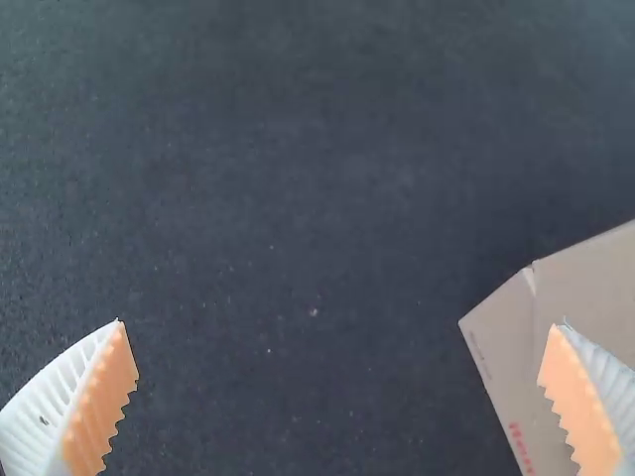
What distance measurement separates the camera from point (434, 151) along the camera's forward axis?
40.1 cm

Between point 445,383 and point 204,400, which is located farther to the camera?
point 445,383

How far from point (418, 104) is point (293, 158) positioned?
4.63 inches

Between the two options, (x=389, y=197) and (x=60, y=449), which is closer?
(x=60, y=449)

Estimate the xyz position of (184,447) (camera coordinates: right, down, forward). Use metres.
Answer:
(-0.088, 0.111, 0.274)

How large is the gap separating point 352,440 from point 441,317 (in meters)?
0.098

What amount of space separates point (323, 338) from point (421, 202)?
12.1 centimetres

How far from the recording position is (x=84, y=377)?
0.102m

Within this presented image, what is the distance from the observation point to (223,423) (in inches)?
11.22

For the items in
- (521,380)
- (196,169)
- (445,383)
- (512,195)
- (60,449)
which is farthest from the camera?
(512,195)

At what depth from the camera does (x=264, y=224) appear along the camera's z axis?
1.132 feet

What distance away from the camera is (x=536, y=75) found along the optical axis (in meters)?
0.476

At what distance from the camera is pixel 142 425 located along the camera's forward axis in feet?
0.897

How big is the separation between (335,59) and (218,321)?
237 mm

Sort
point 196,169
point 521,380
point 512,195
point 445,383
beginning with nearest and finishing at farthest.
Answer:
point 521,380 → point 445,383 → point 196,169 → point 512,195

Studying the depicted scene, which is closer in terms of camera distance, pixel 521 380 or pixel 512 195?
pixel 521 380

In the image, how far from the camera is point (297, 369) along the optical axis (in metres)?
0.308

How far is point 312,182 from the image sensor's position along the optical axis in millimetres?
366

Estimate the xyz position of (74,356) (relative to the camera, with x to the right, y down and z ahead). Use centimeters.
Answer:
(-6.1, 2.5, 10.9)

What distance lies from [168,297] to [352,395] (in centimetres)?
12.3

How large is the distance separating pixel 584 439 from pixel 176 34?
1.388 feet

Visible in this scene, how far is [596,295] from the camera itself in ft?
0.736

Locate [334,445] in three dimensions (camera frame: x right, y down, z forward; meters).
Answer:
(-0.004, 0.112, 0.293)
